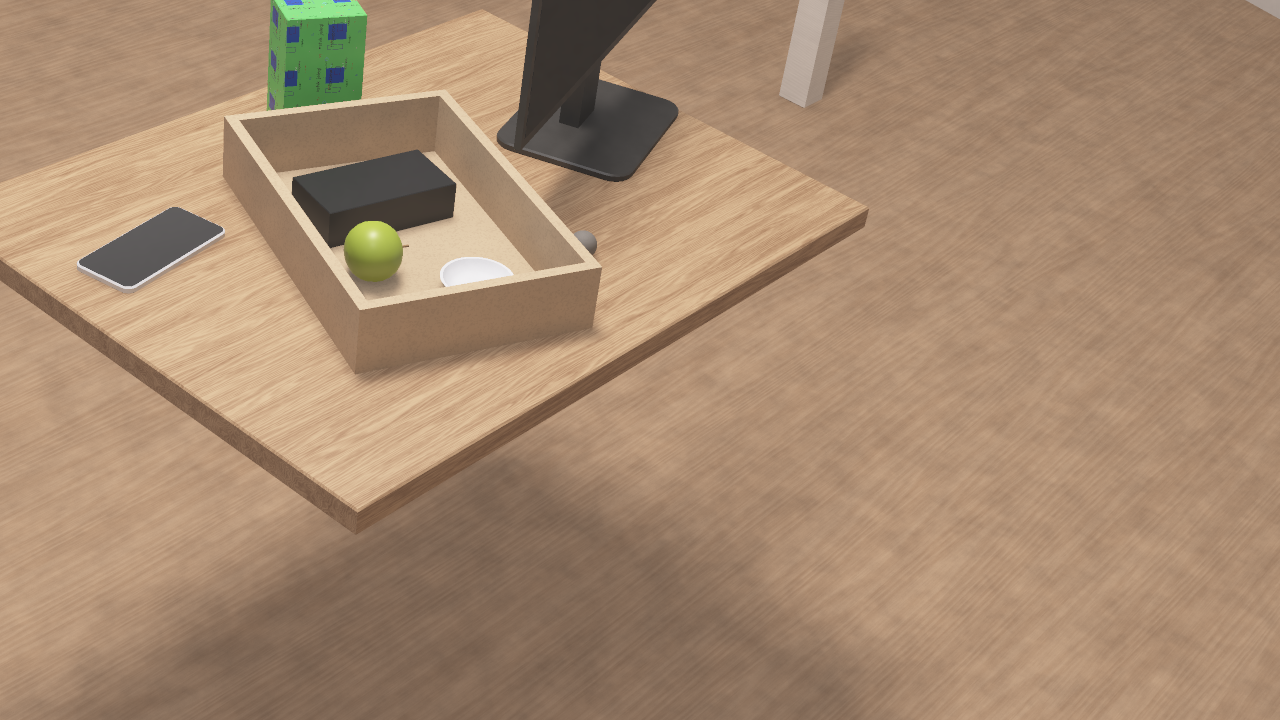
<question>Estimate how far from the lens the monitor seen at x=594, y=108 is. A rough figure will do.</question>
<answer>Around 226 centimetres.</answer>
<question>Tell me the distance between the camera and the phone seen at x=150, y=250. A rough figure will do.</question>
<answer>Around 188 centimetres.</answer>
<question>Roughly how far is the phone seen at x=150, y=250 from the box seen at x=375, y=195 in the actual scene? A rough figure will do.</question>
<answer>Around 24 centimetres.</answer>
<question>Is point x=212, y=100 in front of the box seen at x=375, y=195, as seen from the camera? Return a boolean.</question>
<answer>False</answer>
